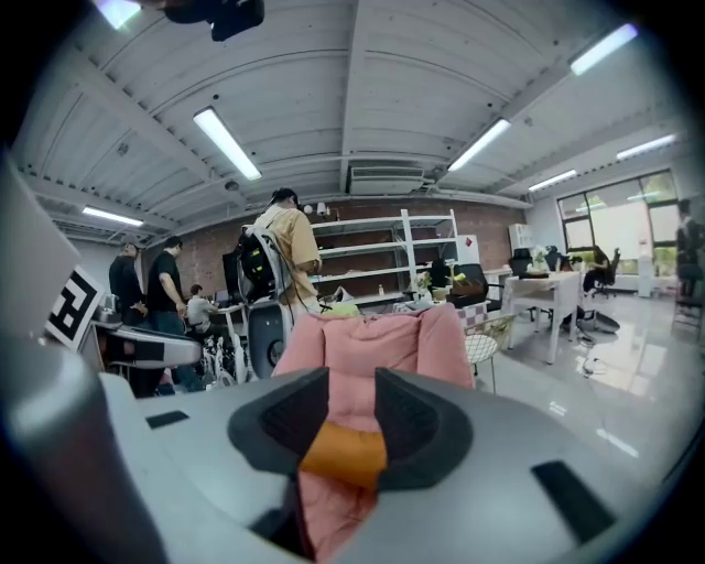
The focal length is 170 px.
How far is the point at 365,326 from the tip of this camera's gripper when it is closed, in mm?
512

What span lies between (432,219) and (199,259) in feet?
15.147

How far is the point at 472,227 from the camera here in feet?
11.073

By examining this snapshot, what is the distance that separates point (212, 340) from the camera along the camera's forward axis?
5.696 ft

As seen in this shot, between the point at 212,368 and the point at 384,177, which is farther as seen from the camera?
the point at 384,177

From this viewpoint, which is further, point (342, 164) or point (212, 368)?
point (342, 164)

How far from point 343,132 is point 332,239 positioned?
1737 mm

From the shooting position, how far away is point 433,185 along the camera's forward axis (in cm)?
280.1

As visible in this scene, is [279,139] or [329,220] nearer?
[279,139]

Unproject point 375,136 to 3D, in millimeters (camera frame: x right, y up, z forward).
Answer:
(286, 1996, 1799)

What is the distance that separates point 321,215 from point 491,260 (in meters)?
4.121

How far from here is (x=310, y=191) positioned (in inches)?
116.41

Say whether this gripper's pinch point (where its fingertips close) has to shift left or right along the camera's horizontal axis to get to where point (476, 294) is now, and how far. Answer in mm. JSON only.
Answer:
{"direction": "right", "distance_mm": 960}

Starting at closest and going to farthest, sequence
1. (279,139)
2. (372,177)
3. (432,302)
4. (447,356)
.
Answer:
(447,356), (432,302), (279,139), (372,177)

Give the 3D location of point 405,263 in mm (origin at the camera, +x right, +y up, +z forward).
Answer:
(987, 381, 3062)

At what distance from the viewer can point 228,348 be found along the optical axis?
6.379ft

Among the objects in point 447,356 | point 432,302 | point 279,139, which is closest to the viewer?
point 447,356

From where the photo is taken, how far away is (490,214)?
11.275ft

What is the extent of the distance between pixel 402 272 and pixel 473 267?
4.055 feet

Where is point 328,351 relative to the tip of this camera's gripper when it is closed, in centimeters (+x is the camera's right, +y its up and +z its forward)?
(-9.0, -21.0, 50.7)

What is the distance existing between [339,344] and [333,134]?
7.907ft

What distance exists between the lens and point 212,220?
2.630 meters

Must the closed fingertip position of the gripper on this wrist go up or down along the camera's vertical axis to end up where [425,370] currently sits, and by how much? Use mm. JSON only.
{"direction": "down", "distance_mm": 211}

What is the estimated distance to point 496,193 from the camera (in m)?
3.055

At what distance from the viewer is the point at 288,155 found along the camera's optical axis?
1.933 m

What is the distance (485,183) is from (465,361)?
470.6 centimetres

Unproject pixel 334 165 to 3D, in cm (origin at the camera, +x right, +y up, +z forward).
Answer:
(-31.9, 193.5, 238.1)
